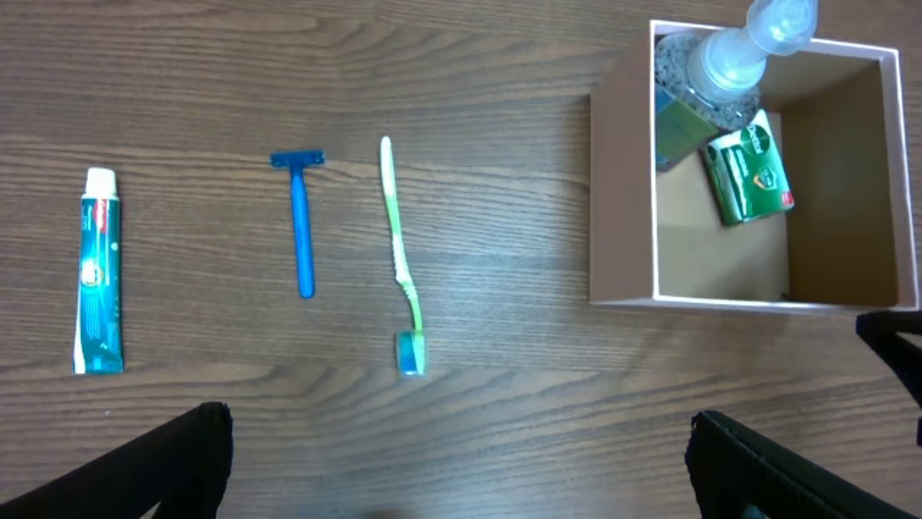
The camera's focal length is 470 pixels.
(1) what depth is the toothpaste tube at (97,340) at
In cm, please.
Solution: About 32.8 cm from the camera.
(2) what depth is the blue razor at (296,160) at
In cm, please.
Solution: I'd estimate 36.4 cm.
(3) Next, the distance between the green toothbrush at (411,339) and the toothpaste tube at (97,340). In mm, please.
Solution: Around 221 mm, point to point.
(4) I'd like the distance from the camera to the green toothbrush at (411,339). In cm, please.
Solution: Roughly 35.3 cm.
